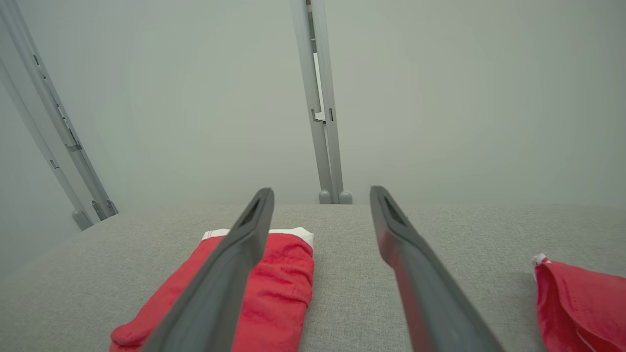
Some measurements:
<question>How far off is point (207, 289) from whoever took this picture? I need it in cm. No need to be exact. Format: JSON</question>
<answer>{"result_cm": 6}</answer>
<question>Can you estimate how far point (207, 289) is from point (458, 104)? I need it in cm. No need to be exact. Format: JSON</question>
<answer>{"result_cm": 69}</answer>
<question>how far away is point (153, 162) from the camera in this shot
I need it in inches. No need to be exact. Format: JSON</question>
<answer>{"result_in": 36}</answer>
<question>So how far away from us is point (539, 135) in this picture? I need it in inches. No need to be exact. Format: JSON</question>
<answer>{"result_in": 23}</answer>
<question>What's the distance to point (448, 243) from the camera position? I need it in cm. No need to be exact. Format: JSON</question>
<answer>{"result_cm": 31}</answer>
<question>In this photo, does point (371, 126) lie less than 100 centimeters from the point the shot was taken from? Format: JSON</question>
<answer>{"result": true}</answer>
